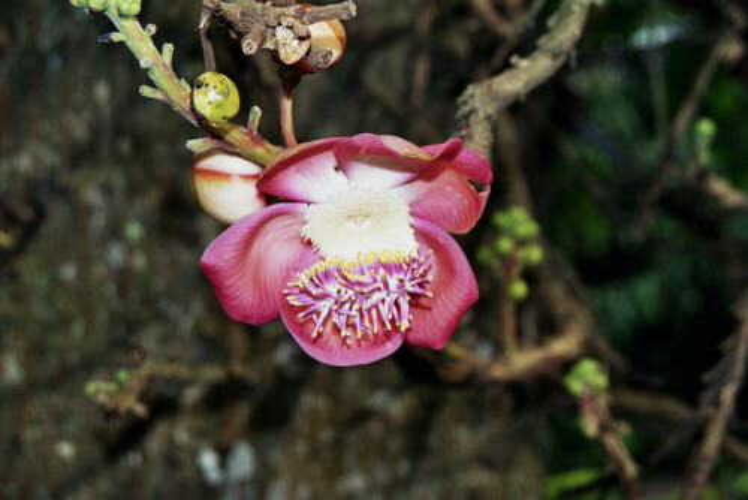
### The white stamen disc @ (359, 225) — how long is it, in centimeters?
3.8

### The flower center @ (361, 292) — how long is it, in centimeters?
5.0

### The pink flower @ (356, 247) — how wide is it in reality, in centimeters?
10.1

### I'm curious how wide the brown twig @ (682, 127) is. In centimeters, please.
0.9

